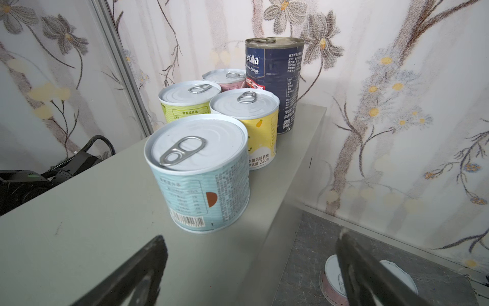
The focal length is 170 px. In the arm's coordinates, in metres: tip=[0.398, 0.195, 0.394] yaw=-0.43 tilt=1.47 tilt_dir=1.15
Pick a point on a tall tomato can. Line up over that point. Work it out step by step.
Tall tomato can: at (274, 54)
Going straight down, the gripper lands at: (250, 277)
Gap right in the picture ~ 0.030 m
Gap up in the picture ~ 0.159 m
Picture right, in the arm's axes = (cos(yaw), sin(yaw)) = (cos(-0.43), sin(-0.43)) = (0.909, -0.417)
Picture up, in the arm's axes = (-sin(yaw), cos(yaw)) = (0.417, 0.909)
Move = gap right * picture right + gap up * picture up = 0.030 * (0.909, -0.417) + 0.159 * (0.417, 0.909) = (0.094, 0.132) m
Goal = tip + move = (0.398, 0.195) + (0.094, 0.132) = (0.492, 0.327) m
Distance to move = sqrt(0.094**2 + 0.132**2) = 0.162 m
Lined up before moving (within 0.02 m)? 0.162 >= 0.02, so no
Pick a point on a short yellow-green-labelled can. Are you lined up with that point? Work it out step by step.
Short yellow-green-labelled can: at (186, 98)
Going straight down, the gripper lands at: (250, 277)
Gap right in the picture ~ -0.074 m
Gap up in the picture ~ 0.147 m
Picture right, in the arm's axes = (cos(yaw), sin(yaw)) = (cos(-0.43), sin(-0.43)) = (0.909, -0.417)
Picture up, in the arm's axes = (-sin(yaw), cos(yaw)) = (0.417, 0.909)
Move = gap right * picture right + gap up * picture up = -0.074 * (0.909, -0.417) + 0.147 * (0.417, 0.909) = (-0.006, 0.164) m
Goal = tip + move = (0.398, 0.195) + (-0.006, 0.164) = (0.392, 0.359) m
Distance to move = sqrt((-0.006)**2 + 0.164**2) = 0.164 m
Lined up (within 0.02 m)? 0.164 >= 0.02, so no
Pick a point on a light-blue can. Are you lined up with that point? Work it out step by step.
Light-blue can: at (196, 151)
Going straight down, the gripper lands at: (250, 277)
Gap right in the picture ~ -0.036 m
Gap up in the picture ~ 0.047 m
Picture right, in the arm's axes = (cos(yaw), sin(yaw)) = (cos(-0.43), sin(-0.43)) = (0.909, -0.417)
Picture up, in the arm's axes = (-sin(yaw), cos(yaw)) = (0.417, 0.909)
Move = gap right * picture right + gap up * picture up = -0.036 * (0.909, -0.417) + 0.047 * (0.417, 0.909) = (-0.013, 0.058) m
Goal = tip + move = (0.398, 0.195) + (-0.013, 0.058) = (0.385, 0.253) m
Distance to move = sqrt((-0.013)**2 + 0.058**2) = 0.059 m
Lined up (within 0.02 m)? 0.059 >= 0.02, so no
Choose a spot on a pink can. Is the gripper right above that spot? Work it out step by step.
Pink can: at (230, 78)
Going straight down, the gripper lands at: (250, 277)
Gap right in the picture ~ -0.029 m
Gap up in the picture ~ 0.221 m
Picture right, in the arm's axes = (cos(yaw), sin(yaw)) = (cos(-0.43), sin(-0.43)) = (0.909, -0.417)
Picture up, in the arm's axes = (-sin(yaw), cos(yaw)) = (0.417, 0.909)
Move = gap right * picture right + gap up * picture up = -0.029 * (0.909, -0.417) + 0.221 * (0.417, 0.909) = (0.066, 0.213) m
Goal = tip + move = (0.398, 0.195) + (0.066, 0.213) = (0.464, 0.408) m
Distance to move = sqrt(0.066**2 + 0.213**2) = 0.223 m
Lined up (within 0.02 m)? 0.223 >= 0.02, so no
